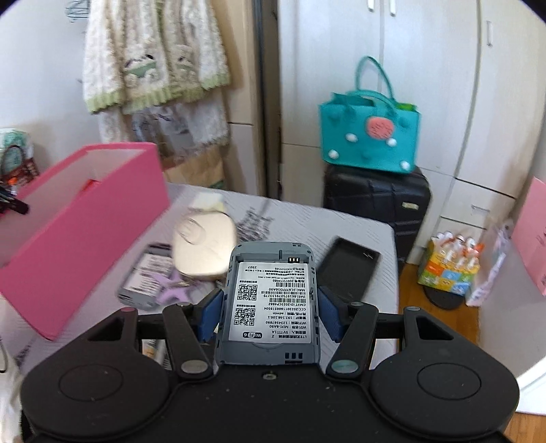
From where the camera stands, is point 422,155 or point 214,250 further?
point 422,155

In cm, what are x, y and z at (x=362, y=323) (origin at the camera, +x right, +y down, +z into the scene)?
(3.1, 2.9, 7.8)

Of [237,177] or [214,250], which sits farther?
[237,177]

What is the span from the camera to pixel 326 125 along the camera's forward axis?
2.263 ft

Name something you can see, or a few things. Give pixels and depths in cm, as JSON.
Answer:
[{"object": "black tray", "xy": [347, 269], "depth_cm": 27.1}, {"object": "teal bag", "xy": [369, 136], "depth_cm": 66.4}, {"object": "purple star", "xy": [172, 291], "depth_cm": 25.7}, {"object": "black suitcase", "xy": [375, 197], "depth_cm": 72.6}, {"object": "beige pouch", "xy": [204, 245], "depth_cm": 26.6}, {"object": "grey table", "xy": [358, 232], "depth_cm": 33.4}]

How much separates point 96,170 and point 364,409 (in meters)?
0.513

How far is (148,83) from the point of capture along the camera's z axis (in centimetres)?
66.6

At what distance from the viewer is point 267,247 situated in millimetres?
135

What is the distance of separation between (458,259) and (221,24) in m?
1.404

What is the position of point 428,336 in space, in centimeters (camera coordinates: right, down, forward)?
(5.7, 3.5, 7.2)

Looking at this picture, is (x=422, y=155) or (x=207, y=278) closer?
(x=207, y=278)

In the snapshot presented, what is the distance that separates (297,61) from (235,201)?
678mm

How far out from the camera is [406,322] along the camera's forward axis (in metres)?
0.076

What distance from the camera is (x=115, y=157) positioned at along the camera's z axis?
13.94 inches

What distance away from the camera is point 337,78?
731 millimetres

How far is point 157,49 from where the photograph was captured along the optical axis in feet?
2.039

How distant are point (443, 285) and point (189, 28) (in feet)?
4.964

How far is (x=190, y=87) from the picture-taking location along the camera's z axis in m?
0.812
